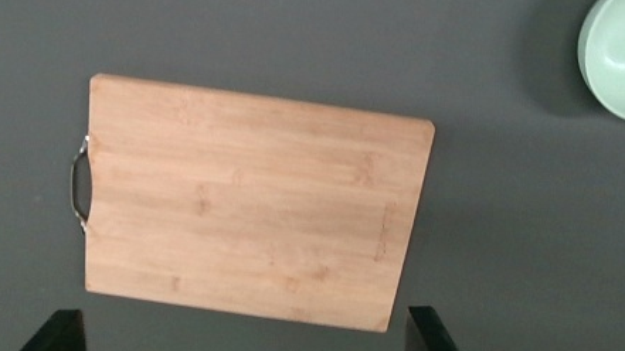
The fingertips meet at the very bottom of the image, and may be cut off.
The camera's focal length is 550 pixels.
8 inches forward along the gripper axis — would that still leave it short of the wooden cutting board at pixel <251, 201>? Return a boolean.
True
